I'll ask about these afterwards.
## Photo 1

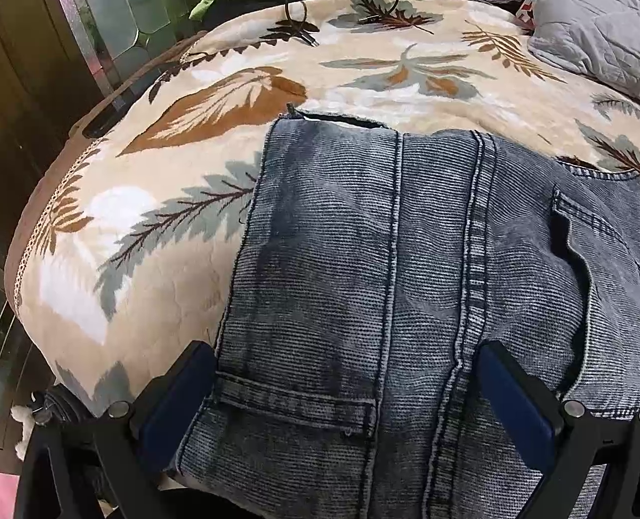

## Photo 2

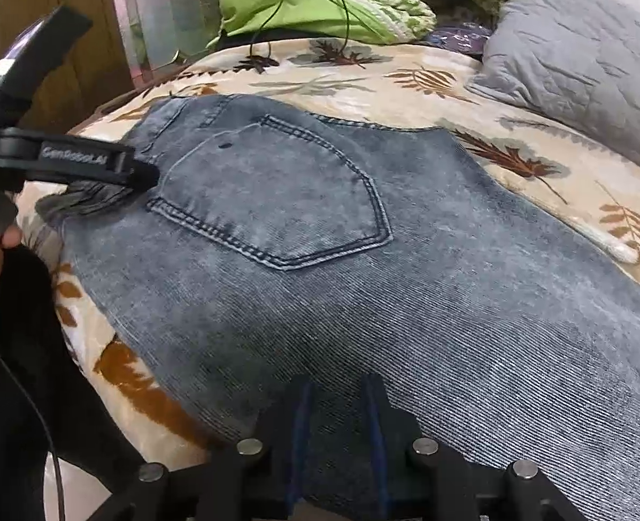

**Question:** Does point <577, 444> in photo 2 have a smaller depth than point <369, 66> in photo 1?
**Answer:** Yes.

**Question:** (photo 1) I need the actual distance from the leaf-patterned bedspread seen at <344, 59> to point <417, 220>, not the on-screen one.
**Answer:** 9.8 inches.

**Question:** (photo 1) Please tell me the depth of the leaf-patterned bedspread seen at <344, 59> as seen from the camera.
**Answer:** 10.9 inches.

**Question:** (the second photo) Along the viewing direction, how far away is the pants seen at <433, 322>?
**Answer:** 5.2 inches.

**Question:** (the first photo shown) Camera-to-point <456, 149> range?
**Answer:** 5.0 inches.

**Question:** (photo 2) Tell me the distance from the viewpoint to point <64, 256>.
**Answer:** 8.0 inches.

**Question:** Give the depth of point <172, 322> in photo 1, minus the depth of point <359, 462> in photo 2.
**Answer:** 1.9 inches.

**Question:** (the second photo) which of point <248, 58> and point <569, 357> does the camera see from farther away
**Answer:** Point <248, 58>.

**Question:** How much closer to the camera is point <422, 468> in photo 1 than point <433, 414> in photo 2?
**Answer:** 1.0 inches.

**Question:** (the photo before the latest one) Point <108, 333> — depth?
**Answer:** 5.9 inches.

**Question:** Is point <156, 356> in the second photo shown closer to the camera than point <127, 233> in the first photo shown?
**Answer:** Yes.

